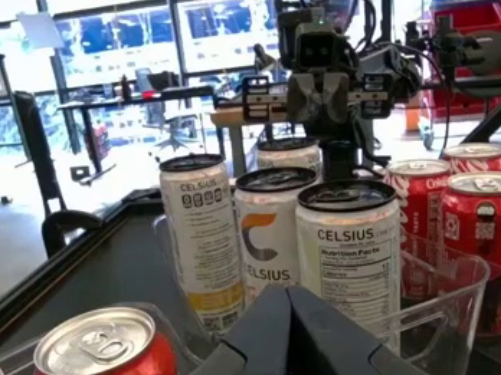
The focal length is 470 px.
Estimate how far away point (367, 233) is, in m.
0.28
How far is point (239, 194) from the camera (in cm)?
33.9
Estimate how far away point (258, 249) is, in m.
0.34
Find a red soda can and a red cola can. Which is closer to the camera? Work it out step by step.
Red soda can: at (105, 354), depth: about 23.1 cm
Red cola can: at (487, 200), depth: about 35.5 cm
Comparison: 23.1 < 35.5
Answer: red soda can
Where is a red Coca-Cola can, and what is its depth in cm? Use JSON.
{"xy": [471, 157], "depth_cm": 42.9}
